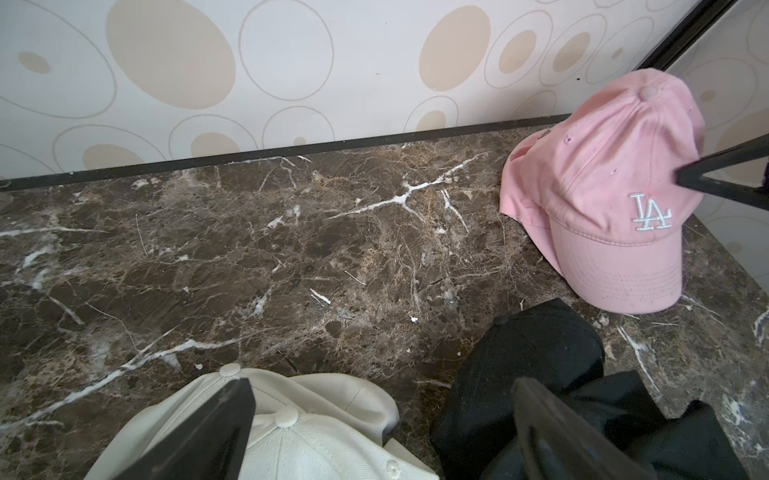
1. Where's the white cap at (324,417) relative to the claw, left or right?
Left.
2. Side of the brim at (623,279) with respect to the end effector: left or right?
Right.
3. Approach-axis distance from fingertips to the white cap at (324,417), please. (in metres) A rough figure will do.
0.05 metres.
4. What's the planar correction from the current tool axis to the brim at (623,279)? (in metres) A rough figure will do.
0.27 metres to the right, 0.09 metres down.
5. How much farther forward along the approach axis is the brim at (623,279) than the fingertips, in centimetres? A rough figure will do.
19 centimetres.
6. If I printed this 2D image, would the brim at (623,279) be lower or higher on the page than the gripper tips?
Higher.
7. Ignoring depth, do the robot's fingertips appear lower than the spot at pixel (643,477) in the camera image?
No.
